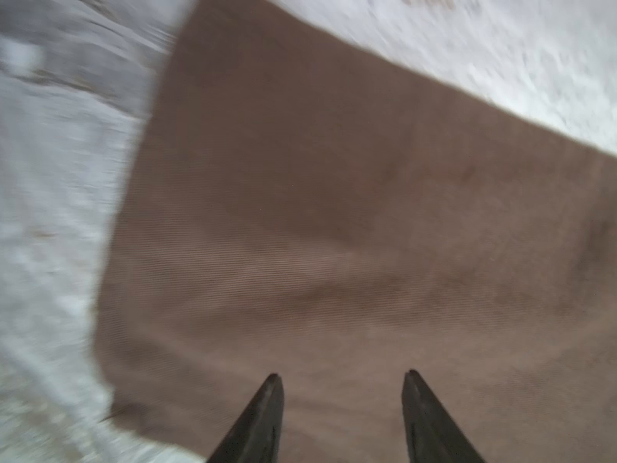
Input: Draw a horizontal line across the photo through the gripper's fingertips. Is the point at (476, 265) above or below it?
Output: above
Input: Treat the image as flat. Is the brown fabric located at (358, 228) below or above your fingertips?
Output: above
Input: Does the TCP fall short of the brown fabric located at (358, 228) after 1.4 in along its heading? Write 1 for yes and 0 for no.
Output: 1
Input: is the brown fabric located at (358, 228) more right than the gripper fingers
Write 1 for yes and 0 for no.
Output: 1
